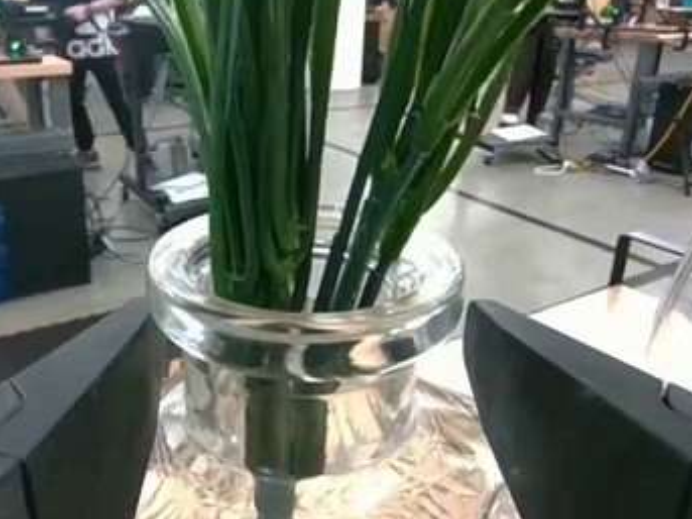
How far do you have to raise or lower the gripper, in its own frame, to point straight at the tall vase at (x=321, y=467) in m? 0.023 down
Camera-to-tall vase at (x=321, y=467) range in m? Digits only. 0.111
